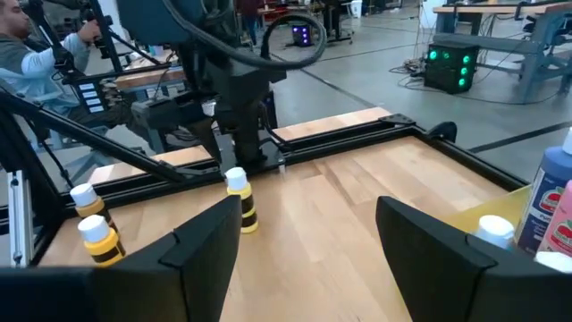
Question: In gripper terms, how much left/right and up/down until the tool tip points at the pink bottle (mm)? Positive means right and up.
Answer: 234, -105

Question: The pink bottle — how far ahead of the fingertips along the approach axis (mm)?
Answer: 121

